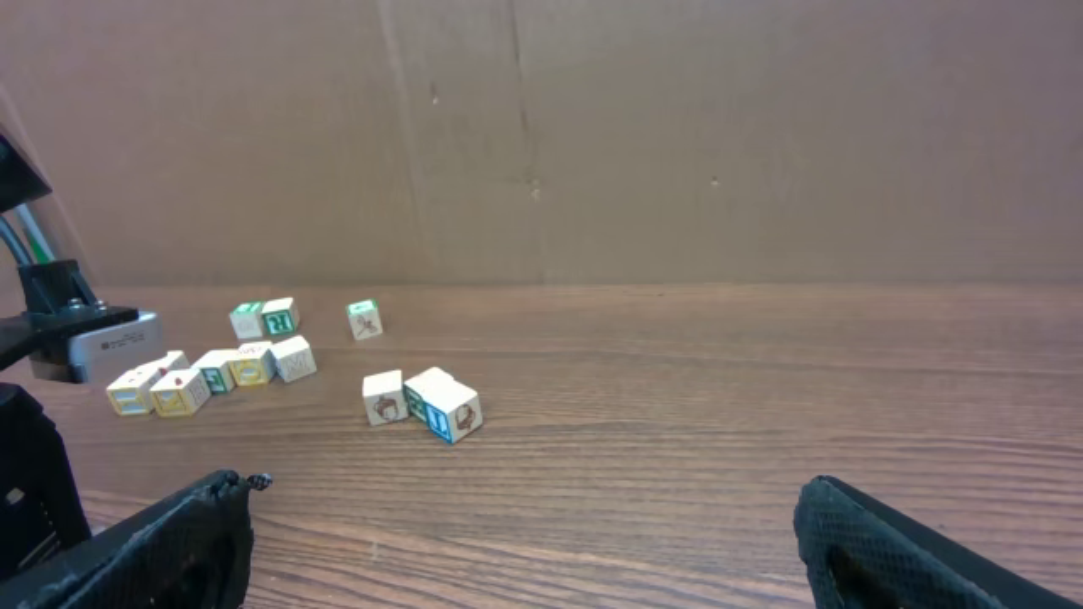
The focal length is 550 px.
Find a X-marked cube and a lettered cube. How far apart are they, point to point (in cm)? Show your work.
X-marked cube: at (212, 364), depth ≈ 50.1 cm
Lettered cube: at (295, 364), depth ≈ 50.9 cm
Offset in the image plane ≈ 7.3 cm
Depth offset = 50.9 - 50.1 = 0.8 cm
Straight-line distance = sqrt(offset in the image plane^2 + depth offset^2) = sqrt(7.3^2 + 0.8^2) = 7.3 cm
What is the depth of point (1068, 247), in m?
0.506
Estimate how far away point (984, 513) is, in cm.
30.0
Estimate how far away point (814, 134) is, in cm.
52.0
